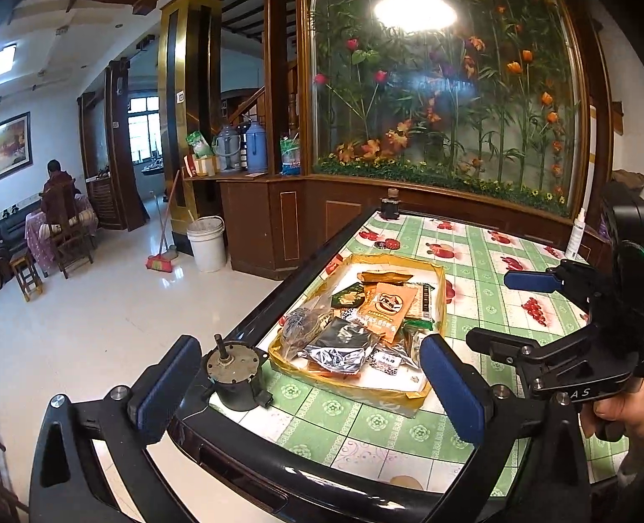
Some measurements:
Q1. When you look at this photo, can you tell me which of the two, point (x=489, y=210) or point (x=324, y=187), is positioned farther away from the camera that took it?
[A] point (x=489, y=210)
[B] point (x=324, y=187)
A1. B

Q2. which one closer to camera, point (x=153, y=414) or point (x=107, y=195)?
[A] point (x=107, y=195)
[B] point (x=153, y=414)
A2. B

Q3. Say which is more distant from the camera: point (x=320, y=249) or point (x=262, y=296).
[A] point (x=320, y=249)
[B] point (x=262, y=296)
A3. B

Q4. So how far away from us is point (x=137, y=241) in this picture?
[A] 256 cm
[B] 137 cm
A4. A

